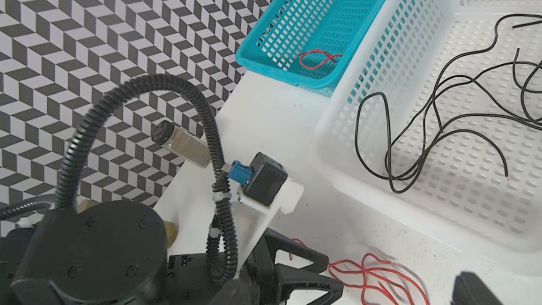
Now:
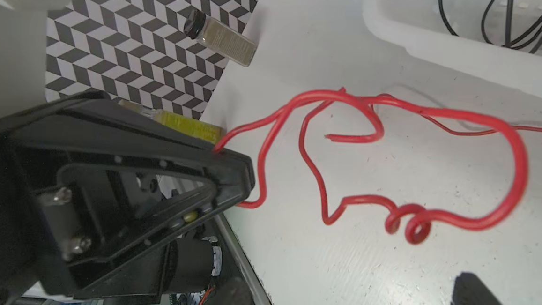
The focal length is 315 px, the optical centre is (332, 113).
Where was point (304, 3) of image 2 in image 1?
[260, 122]
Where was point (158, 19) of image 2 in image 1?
[124, 123]
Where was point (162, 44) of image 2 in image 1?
[124, 144]
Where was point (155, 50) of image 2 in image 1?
[116, 149]
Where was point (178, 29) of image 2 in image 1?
[141, 131]
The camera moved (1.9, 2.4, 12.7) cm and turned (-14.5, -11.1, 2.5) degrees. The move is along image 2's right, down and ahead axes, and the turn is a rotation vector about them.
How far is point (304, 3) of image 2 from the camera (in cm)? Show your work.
Match in image 1: (260, 122)
Lens distortion: small, but non-square pixels can throw off triangulation
Depth: about 50.0 cm
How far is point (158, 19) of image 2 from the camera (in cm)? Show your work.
Match in image 1: (124, 123)
Lens distortion: small, but non-square pixels can throw off triangulation
Depth: about 57.1 cm
